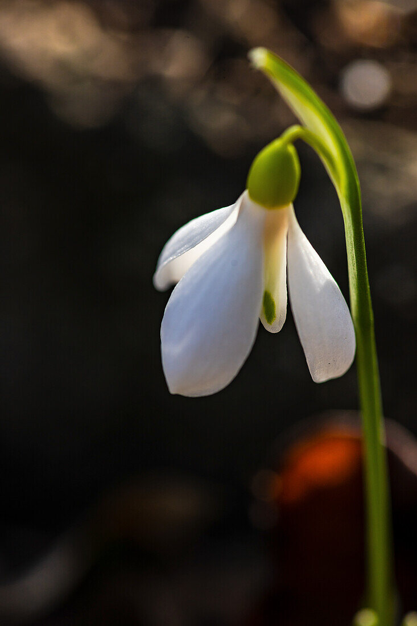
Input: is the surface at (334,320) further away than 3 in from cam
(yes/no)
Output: yes
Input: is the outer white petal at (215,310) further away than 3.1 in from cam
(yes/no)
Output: yes
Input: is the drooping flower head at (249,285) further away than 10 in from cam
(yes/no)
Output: no
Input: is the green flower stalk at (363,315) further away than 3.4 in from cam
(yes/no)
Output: yes
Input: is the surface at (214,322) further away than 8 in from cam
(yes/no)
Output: no
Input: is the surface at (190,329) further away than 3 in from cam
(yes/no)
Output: yes
